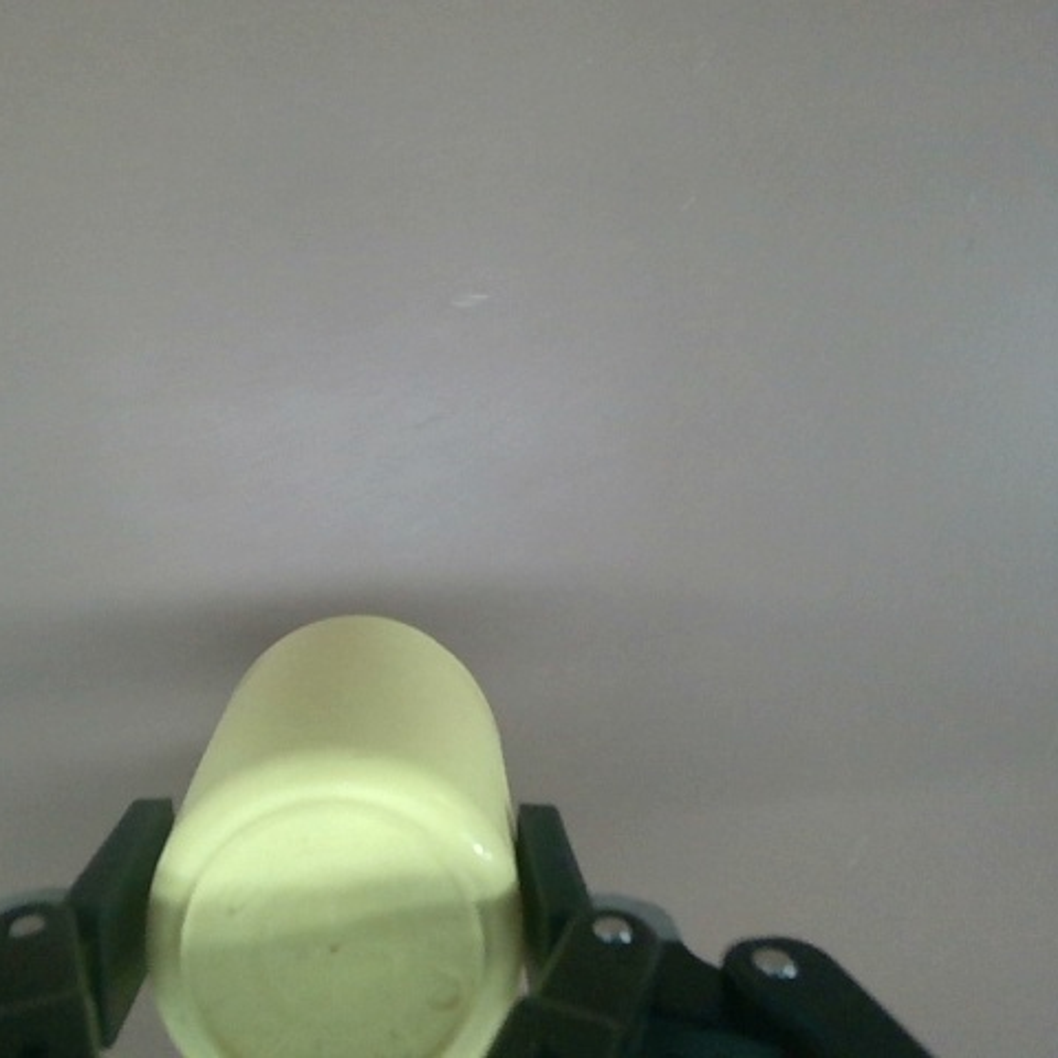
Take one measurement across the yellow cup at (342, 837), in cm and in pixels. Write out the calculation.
Real size ≈ 5.1 cm
Edges: (170, 837), (510, 837)
Apparent size = 510 - 170 = 340 px
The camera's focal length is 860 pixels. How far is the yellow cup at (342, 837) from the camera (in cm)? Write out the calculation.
Distance = focal length · real size / apparent size = 860 · 5.1 / 340 = 12.9 cm
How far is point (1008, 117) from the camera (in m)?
0.33
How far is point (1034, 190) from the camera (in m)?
0.33
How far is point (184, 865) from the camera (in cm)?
12.6
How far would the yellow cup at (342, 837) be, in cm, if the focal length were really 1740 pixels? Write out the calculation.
Distance = focal length · real size / apparent size = 1740 · 5.1 / 340 = 26.1 cm
